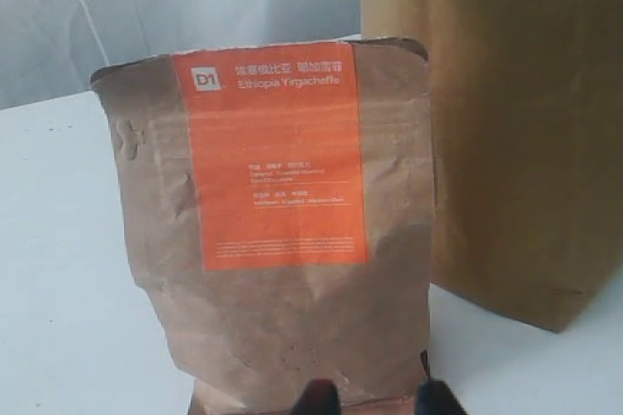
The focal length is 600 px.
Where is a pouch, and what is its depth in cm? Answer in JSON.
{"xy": [274, 216], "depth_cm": 23.9}
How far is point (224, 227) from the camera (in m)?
0.239
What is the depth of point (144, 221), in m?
0.238
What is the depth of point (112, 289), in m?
0.389
